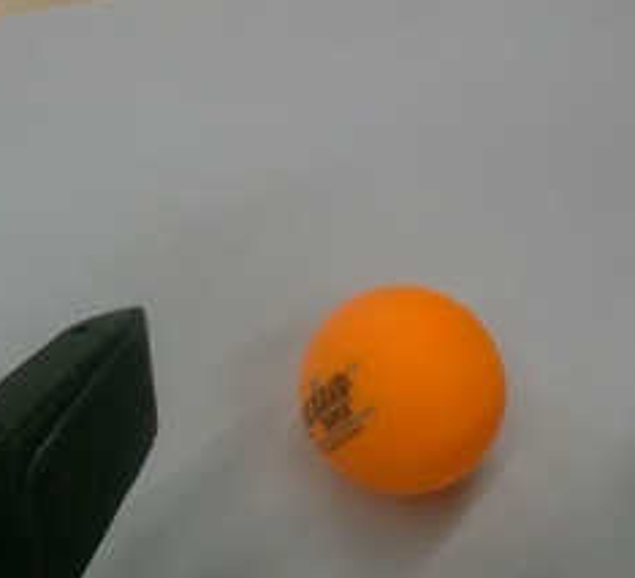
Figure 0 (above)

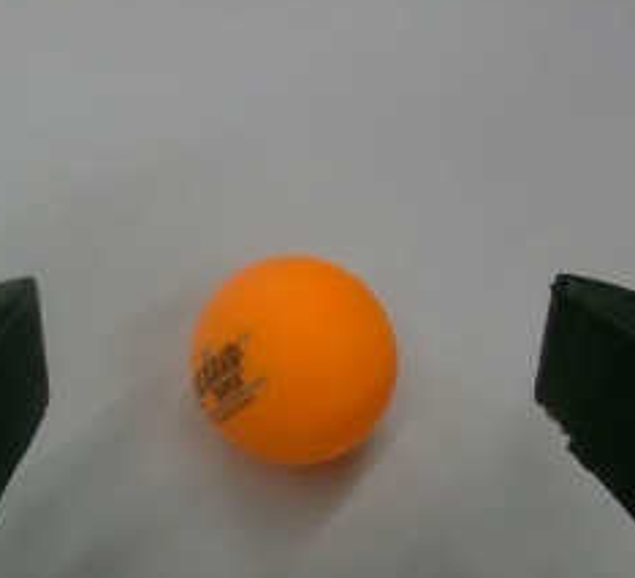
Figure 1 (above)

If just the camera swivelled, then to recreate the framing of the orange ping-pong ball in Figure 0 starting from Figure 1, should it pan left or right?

left

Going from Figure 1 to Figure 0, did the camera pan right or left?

left

